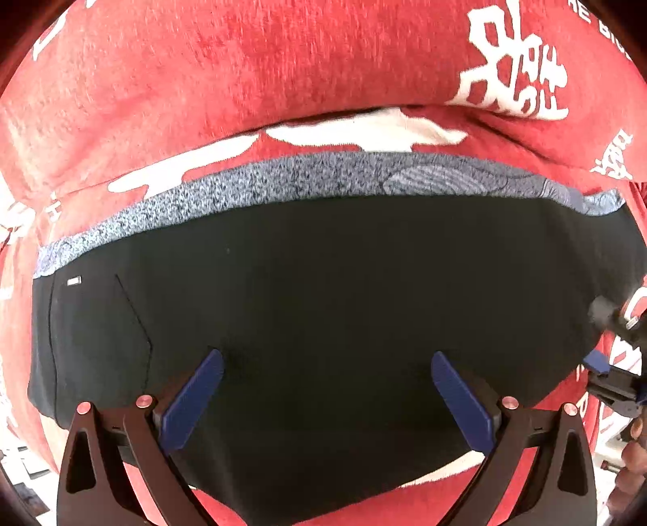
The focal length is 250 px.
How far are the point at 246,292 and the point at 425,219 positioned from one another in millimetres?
113

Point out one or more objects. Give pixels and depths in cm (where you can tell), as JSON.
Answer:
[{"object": "red blanket", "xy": [283, 73]}, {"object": "grey patterned waistband", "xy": [307, 178], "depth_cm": 14.4}, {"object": "black pants", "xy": [324, 291], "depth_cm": 12.8}]

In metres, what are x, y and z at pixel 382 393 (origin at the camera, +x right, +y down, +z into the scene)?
(0.029, 0.061, 0.115)

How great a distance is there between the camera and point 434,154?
15.1 cm

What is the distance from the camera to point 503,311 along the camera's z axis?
0.13m

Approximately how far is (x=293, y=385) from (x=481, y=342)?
110 mm

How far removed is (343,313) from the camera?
0.13 metres

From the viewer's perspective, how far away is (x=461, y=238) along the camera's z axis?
140 mm

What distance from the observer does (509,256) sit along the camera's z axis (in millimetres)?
138

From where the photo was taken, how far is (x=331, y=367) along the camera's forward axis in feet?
0.39

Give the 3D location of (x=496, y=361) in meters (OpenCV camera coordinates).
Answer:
(0.105, 0.053, 0.120)

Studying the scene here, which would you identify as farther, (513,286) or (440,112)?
(440,112)

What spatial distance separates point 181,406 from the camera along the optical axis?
0.222ft

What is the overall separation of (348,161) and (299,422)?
15.4 cm

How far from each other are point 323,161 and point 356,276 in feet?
0.25

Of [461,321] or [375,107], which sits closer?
[461,321]

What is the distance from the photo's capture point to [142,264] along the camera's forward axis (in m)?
0.13
